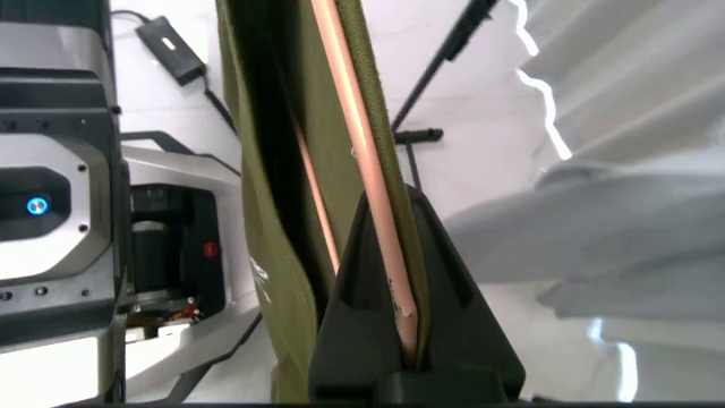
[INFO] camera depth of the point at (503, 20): 59 in
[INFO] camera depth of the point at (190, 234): 32 in
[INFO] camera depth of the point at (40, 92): 14 in
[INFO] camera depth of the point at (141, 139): 33 in
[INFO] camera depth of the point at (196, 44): 46 in
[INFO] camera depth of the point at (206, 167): 33 in
